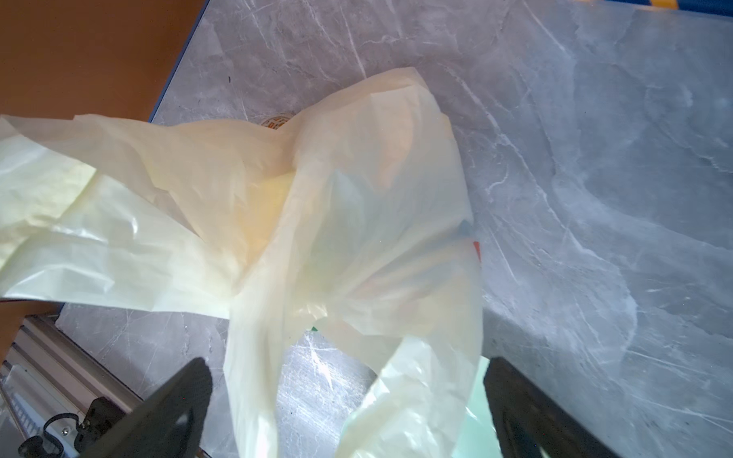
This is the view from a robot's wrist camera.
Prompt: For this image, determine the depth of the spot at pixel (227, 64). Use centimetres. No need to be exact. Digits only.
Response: 45

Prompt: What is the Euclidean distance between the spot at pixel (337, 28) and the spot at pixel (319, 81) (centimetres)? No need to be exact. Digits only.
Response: 9

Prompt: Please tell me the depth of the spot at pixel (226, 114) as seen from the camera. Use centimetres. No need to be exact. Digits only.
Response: 43

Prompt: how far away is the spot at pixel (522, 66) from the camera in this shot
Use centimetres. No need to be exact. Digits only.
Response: 36

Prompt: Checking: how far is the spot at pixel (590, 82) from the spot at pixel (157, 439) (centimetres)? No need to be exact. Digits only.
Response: 48

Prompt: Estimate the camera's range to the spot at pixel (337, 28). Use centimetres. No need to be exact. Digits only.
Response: 42

